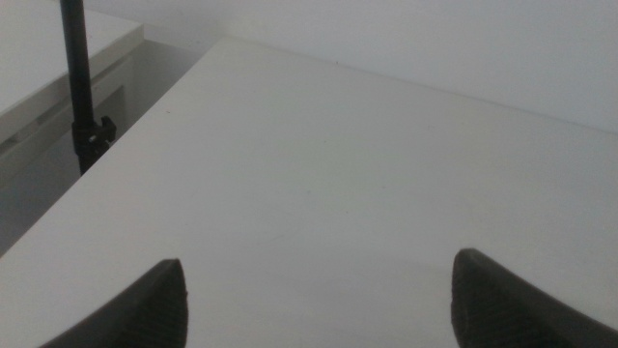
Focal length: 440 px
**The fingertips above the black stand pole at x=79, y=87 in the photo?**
No.

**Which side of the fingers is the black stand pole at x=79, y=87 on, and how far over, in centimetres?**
19.9 centimetres left.

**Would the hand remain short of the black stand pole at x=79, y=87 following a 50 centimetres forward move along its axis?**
No.

